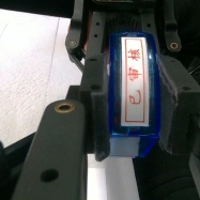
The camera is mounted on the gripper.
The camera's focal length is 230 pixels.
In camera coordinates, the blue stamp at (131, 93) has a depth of 0.09 metres.
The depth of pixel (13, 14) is 0.48 metres.
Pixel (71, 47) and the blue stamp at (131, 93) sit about 0.09 metres from each other.
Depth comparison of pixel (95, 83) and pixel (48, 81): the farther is pixel (48, 81).
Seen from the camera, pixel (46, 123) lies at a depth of 0.07 metres.
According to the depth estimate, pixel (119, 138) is 0.10 metres from the camera.
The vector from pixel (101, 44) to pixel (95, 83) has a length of 0.08 metres.
